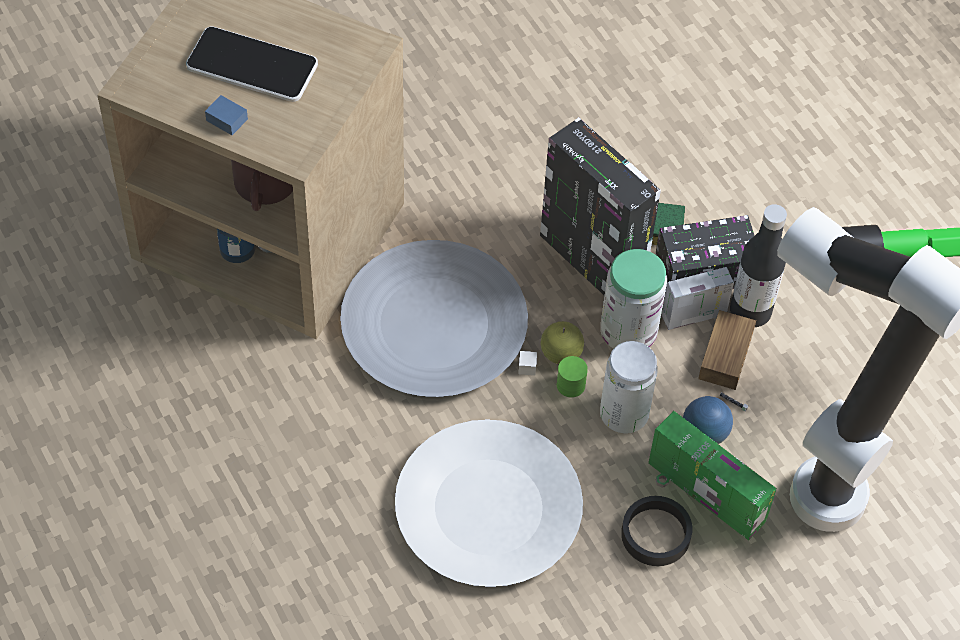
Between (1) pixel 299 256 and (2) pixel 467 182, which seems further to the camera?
(2) pixel 467 182

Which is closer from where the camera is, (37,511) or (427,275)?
(37,511)

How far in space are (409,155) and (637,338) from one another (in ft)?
1.55

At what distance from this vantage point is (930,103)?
306.5 cm

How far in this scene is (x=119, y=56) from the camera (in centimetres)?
307.3

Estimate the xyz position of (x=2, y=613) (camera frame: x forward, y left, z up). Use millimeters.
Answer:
(2566, 609, -374)

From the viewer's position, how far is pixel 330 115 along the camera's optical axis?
2.56m

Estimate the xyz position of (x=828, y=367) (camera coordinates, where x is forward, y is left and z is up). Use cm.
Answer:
(280.1, -48.5, -6.6)

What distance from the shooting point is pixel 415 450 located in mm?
2688

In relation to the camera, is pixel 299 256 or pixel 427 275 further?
pixel 427 275

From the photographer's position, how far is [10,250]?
9.422ft

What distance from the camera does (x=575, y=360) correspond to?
274.5 cm

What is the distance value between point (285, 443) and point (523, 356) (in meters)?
0.35

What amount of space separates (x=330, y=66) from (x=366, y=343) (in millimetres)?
407

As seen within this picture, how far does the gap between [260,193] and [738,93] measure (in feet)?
2.66

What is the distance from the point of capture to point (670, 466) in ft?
8.76

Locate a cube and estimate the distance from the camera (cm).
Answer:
[527,363], 276.4 cm

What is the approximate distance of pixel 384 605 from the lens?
101.81 inches
